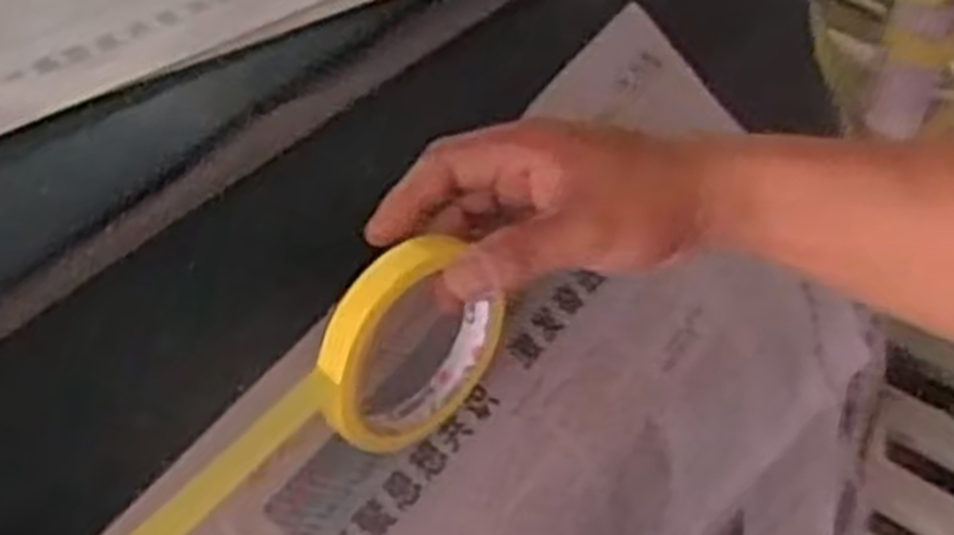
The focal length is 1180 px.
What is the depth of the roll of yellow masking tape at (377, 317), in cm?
49.4
